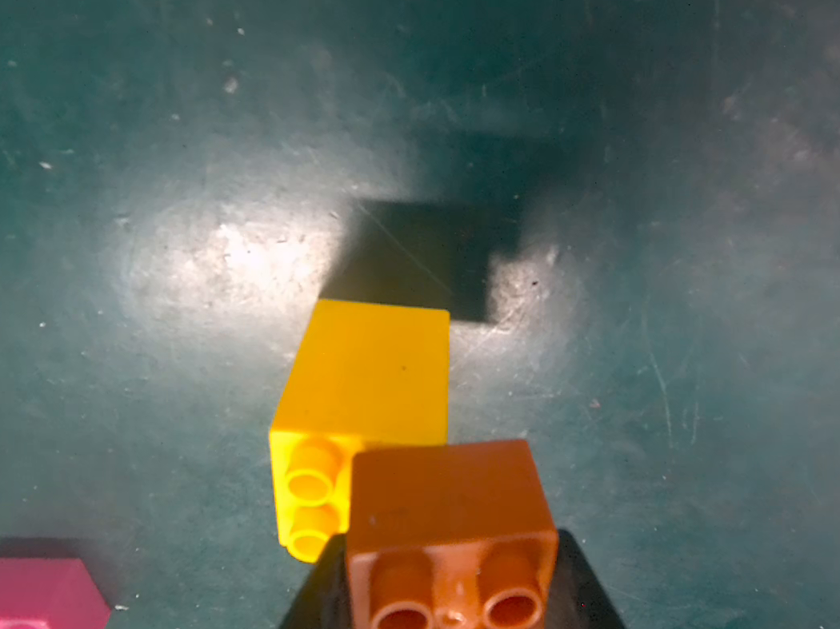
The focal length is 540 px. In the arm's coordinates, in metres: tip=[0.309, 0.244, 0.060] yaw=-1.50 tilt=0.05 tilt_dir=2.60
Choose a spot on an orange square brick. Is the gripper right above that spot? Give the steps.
Orange square brick: at (453, 534)
Spot straight below the gripper: (435, 569)
Gap right in the picture ≈ 0.003 m
Gap up in the picture ≈ 0.024 m
Picture right, in the arm's axes = (cos(yaw), sin(yaw)) = (cos(-1.50), sin(-1.50)) = (0.071, -0.997)
Picture up, in the arm's axes = (-sin(yaw), cos(yaw)) = (0.997, 0.071)
Move = gap right × picture right + gap up × picture up = 0.003 × (0.071, -0.997) + 0.024 × (0.997, 0.071) = (0.024, -0.001) m
New position = tip + move = (0.309, 0.244) + (0.024, -0.001) = (0.333, 0.243) m
Distance to move = √(0.024² + (-0.001)²) = 0.024 m
Lined up (within 0.02 m)? 0.024 ≥ 0.02, so no
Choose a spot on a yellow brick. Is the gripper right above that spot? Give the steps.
Yellow brick: at (362, 397)
Spot straight below the gripper: (435, 569)
Gap right in the picture ≈ -0.015 m
Gap up in the picture ≈ 0.019 m
Picture right, in the arm's axes = (cos(yaw), sin(yaw)) = (cos(-1.50), sin(-1.50)) = (0.071, -0.997)
Picture up, in the arm's axes = (-sin(yaw), cos(yaw)) = (0.997, 0.071)
Move = gap right × picture right + gap up × picture up = -0.015 × (0.071, -0.997) + 0.019 × (0.997, 0.071) = (0.018, 0.016) m
New position = tip + move = (0.309, 0.244) + (0.018, 0.016) = (0.327, 0.260) m
Distance to move = √(0.018² + 0.016²) = 0.024 m
Lined up (within 0.02 m)? 0.024 ≥ 0.02, so no
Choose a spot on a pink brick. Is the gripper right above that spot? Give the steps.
Pink brick: at (26, 620)
Spot straight below the gripper: (435, 569)
Gap right in the picture ≈ -0.125 m
Gap up in the picture ≈ -0.080 m
Picture right, in the arm's axes = (cos(yaw), sin(yaw)) = (cos(-1.50), sin(-1.50)) = (0.071, -0.997)
Picture up, in the arm's axes = (-sin(yaw), cos(yaw)) = (0.997, 0.071)
Move = gap right × picture right + gap up × picture up = -0.125 × (0.071, -0.997) + (-0.080) × (0.997, 0.071) = (-0.089, 0.119) m
New position = tip + move = (0.309, 0.244) + (-0.089, 0.119) = (0.220, 0.363) m
Distance to move = √((-0.089)² + 0.119²) = 0.149 m
Lined up (within 0.02 m)? 0.149 ≥ 0.02, so no
